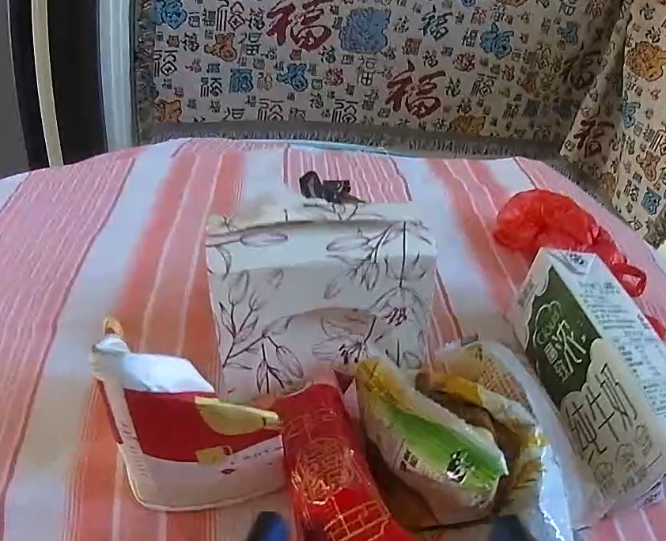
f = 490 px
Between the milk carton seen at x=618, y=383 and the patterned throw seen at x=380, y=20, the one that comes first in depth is the milk carton.
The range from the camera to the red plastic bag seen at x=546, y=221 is 277mm.
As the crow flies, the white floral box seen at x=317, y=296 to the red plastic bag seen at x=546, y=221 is 178mm.
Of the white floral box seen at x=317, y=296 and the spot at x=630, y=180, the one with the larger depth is the spot at x=630, y=180.
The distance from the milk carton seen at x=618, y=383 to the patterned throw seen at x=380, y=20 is 850mm.
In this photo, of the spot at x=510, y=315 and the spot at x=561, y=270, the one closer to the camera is the spot at x=561, y=270.
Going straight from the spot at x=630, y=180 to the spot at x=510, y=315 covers 891mm.
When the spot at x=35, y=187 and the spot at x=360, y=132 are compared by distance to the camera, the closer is the spot at x=35, y=187.
